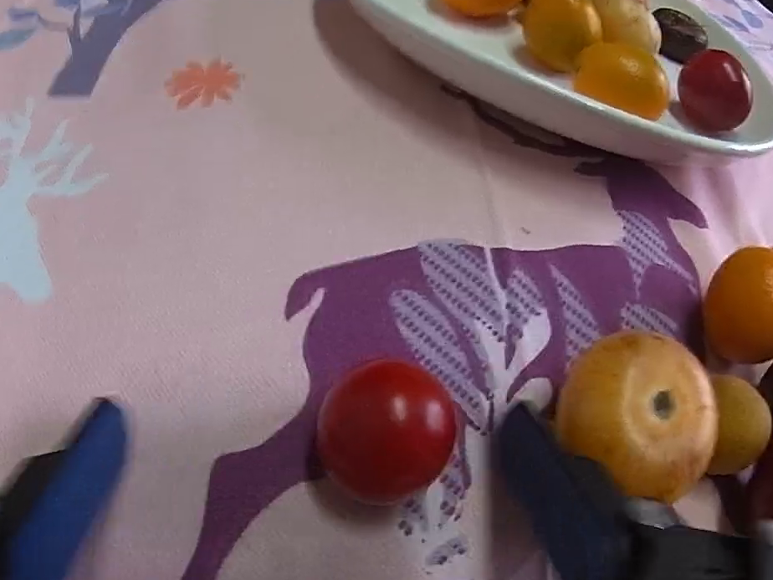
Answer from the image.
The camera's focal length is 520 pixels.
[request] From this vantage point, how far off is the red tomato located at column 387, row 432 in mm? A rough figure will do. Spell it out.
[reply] ninety-three millimetres
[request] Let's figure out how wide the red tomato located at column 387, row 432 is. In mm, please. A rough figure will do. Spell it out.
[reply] thirty millimetres
